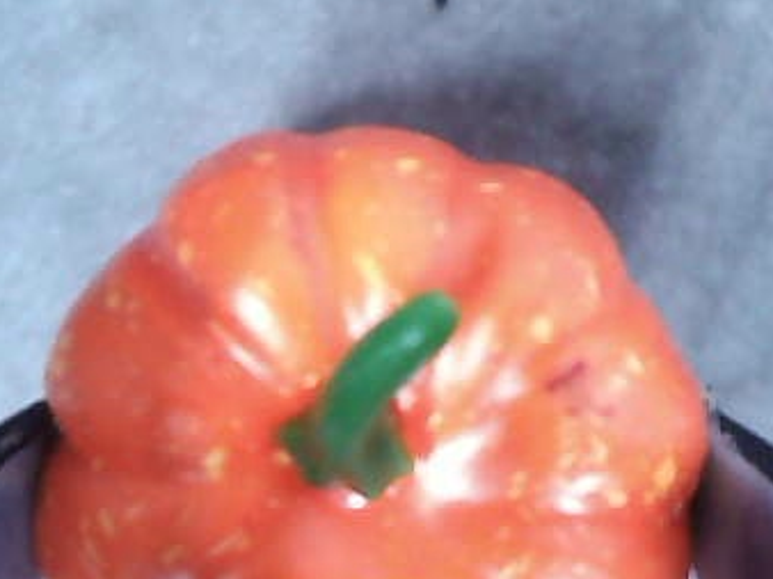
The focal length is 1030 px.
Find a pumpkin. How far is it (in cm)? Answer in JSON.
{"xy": [373, 573], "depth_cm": 9.6}
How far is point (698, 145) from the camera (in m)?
0.159
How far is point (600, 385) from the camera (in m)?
0.103
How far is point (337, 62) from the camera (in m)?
0.162
